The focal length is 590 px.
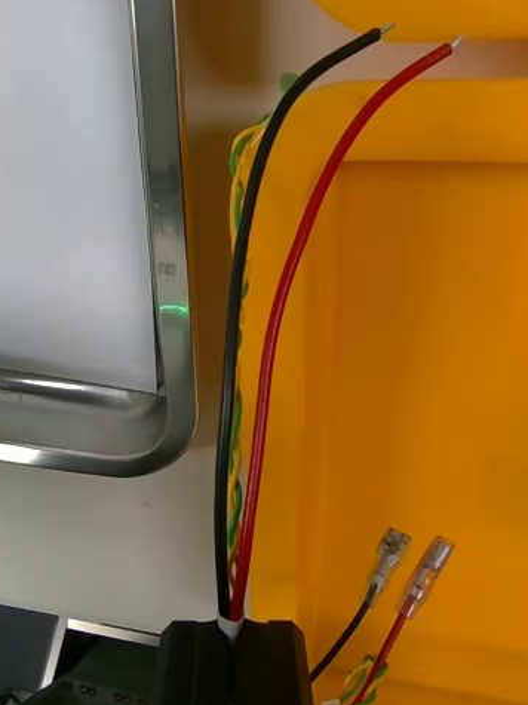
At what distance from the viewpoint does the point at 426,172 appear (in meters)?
0.18

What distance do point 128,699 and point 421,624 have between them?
385 mm

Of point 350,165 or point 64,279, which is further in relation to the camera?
point 64,279

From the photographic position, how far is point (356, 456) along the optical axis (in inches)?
9.29

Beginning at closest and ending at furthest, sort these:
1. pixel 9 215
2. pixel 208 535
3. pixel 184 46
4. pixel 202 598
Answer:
pixel 184 46 < pixel 9 215 < pixel 208 535 < pixel 202 598

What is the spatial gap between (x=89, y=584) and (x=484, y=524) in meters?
0.21

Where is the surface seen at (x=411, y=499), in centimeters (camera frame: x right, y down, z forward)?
(6.0, 6.0, 24.1)

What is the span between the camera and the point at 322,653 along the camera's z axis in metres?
0.29

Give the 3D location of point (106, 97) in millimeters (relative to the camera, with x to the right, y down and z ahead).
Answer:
(-50, -81, 183)

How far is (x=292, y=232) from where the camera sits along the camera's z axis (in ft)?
0.42

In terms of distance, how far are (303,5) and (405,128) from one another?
77 mm

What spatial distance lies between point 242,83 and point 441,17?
0.09 meters

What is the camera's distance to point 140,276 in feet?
0.69

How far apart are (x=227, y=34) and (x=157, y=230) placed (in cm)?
6.2

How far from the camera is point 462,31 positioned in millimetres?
104

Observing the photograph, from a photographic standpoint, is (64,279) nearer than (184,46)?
No

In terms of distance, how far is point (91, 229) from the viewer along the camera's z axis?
206 millimetres

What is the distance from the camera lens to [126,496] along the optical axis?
276 mm

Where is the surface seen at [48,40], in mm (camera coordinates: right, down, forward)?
(-67, -97, 177)

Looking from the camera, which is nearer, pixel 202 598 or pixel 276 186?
pixel 276 186

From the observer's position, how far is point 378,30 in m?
0.10

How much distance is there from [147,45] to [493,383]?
15.5cm

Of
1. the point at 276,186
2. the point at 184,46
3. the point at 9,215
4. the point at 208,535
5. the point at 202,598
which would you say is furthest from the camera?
the point at 202,598
